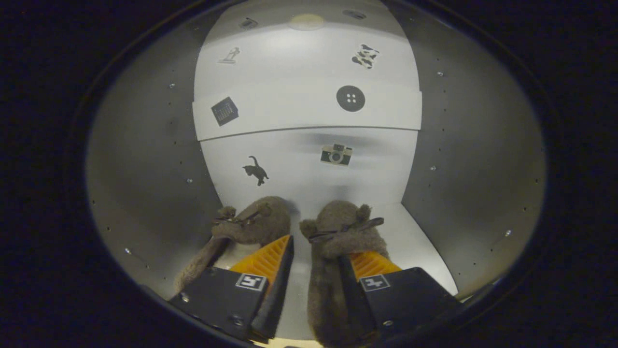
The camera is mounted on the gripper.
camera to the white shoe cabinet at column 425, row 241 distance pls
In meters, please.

~0.173 meters.

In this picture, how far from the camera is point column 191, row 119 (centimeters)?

~15.4 centimeters.

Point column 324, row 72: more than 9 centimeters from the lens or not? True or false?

True.

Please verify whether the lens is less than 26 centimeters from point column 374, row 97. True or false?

True.

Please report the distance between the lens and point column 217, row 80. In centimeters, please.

~14.0 centimeters.

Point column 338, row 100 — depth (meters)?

~0.168 meters.

